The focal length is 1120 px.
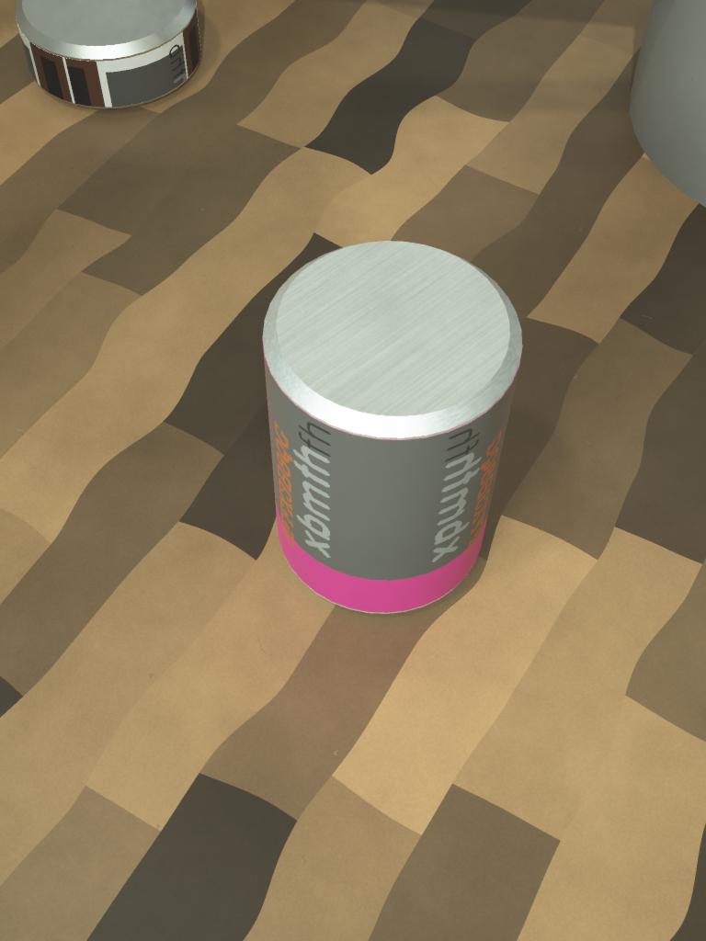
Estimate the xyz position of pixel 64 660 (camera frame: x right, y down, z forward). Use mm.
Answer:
(-97, 64, 377)

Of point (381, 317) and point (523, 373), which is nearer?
point (381, 317)

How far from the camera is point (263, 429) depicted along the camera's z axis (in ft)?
1.419

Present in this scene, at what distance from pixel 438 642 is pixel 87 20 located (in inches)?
13.25

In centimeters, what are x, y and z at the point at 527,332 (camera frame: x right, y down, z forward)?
(7.2, -5.7, 46.2)

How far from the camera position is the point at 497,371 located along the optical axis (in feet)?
1.011

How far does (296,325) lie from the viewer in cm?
31.6

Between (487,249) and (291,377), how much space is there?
0.209m

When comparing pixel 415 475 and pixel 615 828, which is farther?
pixel 615 828

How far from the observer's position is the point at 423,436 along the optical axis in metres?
0.300

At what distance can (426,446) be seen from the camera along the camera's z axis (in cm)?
30.4

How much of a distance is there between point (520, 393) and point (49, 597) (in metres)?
0.195

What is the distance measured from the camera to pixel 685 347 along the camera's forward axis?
1.505 ft

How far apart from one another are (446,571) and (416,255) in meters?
0.105

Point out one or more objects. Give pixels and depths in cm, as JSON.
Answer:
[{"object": "can", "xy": [109, 49], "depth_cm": 51.0}]

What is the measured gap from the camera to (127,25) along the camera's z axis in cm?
51.9

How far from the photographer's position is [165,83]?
0.534 m
